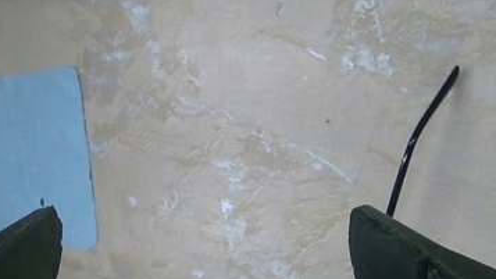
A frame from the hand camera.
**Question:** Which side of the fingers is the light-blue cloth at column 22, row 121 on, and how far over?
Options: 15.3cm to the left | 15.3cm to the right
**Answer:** 15.3cm to the left

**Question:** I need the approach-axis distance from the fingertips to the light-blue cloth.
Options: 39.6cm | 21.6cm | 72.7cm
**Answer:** 21.6cm

